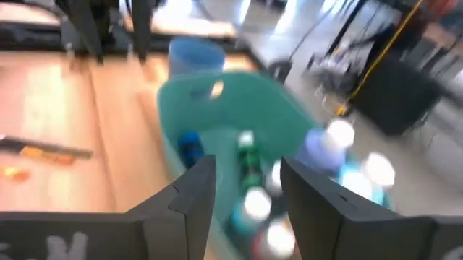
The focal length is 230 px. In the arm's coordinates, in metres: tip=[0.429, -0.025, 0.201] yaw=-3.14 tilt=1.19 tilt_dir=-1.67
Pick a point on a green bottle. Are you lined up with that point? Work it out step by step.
Green bottle: pixel (248, 160)
Spot straight below the gripper: below the picture
Gap right in the picture ≈ 0.063 m
Gap up in the picture ≈ 0.159 m
Picture right, in the arm's axes = (cos(yaw), sin(yaw)) = (cos(-3.14), sin(-3.14)) = (-1.000, -0.002)
Picture up, in the arm's axes = (-sin(yaw), cos(yaw)) = (0.002, -1.000)
Move = gap right × picture right + gap up × picture up = 0.063 × (-1.000, -0.002) + 0.159 × (0.002, -1.000) = (-0.063, -0.159) m
Goal = tip + move = (0.429, -0.025) + (-0.063, -0.159) = (0.366, -0.184) m
Distance to move = √((-0.063)² + (-0.159)²) = 0.171 m
Lined up (within 0.02 m)? 0.171 ≥ 0.02, so no
